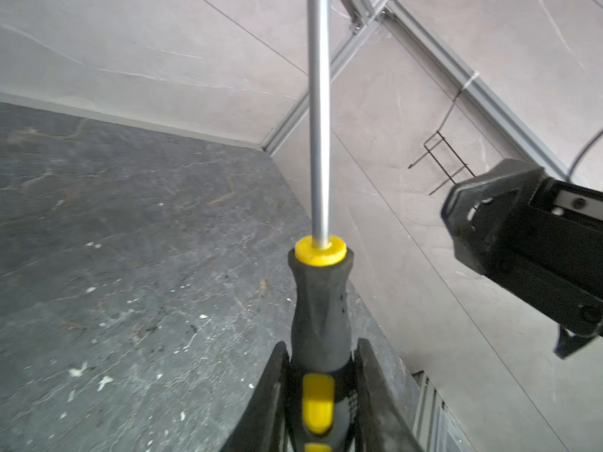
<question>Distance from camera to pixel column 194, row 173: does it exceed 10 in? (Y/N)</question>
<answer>Y</answer>
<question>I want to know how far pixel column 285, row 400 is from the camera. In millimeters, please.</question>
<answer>Estimated at 72 mm.</answer>
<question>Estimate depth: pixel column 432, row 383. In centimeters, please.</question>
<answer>Close to 66.4 cm.</answer>
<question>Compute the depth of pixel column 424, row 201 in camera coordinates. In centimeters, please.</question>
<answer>Approximately 63.4 cm.</answer>
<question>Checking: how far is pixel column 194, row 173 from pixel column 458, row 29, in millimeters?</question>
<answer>About 683 mm.</answer>
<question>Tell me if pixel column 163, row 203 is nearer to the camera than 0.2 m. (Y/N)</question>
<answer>N</answer>
